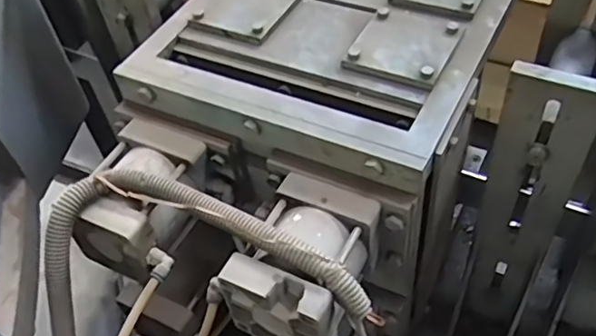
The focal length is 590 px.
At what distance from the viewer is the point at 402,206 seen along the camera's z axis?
72.7 cm

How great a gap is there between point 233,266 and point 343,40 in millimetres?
360

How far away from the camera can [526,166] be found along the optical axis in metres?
0.784

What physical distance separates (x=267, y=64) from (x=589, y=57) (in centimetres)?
43.7

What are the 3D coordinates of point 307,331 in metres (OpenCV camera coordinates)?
(0.011, 0.190, 0.684)

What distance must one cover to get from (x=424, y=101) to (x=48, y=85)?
74.5cm

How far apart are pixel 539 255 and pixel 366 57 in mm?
403

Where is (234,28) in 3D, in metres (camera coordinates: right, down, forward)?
(-0.092, -0.203, 0.866)

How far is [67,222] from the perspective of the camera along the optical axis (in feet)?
2.423

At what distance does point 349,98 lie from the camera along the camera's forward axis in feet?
2.612

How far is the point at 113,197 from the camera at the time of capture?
763mm

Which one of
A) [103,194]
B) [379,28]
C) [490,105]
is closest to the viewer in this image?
[103,194]

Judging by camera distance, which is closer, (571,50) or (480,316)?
(571,50)

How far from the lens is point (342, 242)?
71.8cm

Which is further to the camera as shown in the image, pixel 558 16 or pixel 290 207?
pixel 558 16

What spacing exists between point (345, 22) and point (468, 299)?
547 millimetres

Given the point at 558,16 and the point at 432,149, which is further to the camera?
the point at 558,16

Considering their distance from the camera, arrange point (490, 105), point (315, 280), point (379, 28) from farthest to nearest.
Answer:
point (490, 105), point (379, 28), point (315, 280)

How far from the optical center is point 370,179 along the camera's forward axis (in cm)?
75.4

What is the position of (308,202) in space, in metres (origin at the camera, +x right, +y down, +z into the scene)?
(0.015, 0.043, 0.746)

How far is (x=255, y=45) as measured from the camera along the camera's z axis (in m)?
0.858

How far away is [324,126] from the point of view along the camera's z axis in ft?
2.464

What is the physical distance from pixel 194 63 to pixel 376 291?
440mm
